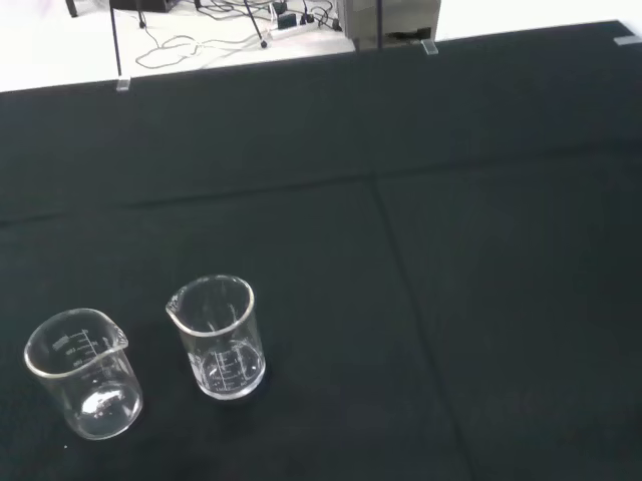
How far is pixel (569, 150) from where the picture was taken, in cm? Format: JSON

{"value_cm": 78.6}

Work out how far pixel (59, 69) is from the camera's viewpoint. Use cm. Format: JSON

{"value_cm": 253.3}

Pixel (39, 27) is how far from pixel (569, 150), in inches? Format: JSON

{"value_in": 108.9}

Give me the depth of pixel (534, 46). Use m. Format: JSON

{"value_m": 0.996}

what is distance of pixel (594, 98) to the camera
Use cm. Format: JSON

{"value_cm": 87.4}

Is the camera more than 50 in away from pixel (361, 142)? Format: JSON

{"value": false}

